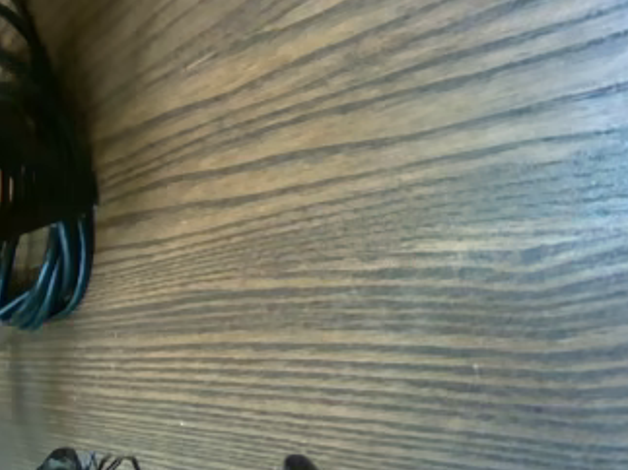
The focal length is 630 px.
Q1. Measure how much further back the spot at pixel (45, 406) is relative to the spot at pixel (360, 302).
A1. Approx. 10 cm

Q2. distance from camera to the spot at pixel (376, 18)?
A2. Approx. 16 cm

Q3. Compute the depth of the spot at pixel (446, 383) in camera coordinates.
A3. Approx. 16 cm

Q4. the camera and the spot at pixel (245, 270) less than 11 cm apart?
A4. No

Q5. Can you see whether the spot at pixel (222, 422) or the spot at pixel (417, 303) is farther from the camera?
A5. The spot at pixel (222, 422)

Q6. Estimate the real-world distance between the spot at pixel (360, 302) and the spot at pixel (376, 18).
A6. Approx. 7 cm

